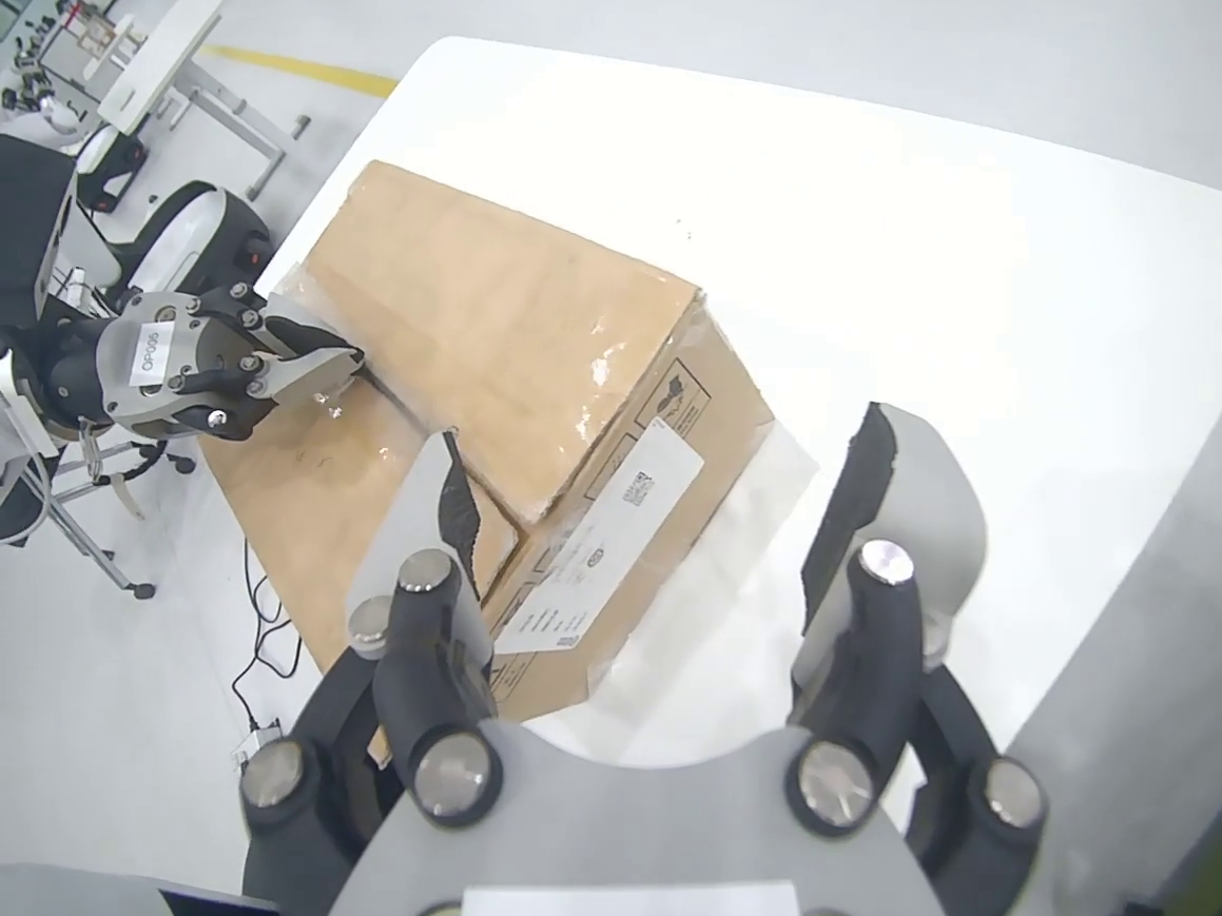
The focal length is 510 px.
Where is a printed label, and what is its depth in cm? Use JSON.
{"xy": [639, 497], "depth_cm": 24.7}
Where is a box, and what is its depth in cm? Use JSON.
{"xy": [587, 384], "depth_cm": 21.5}
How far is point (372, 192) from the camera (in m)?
0.347
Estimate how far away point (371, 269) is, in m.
0.318
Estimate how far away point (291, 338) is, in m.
0.265
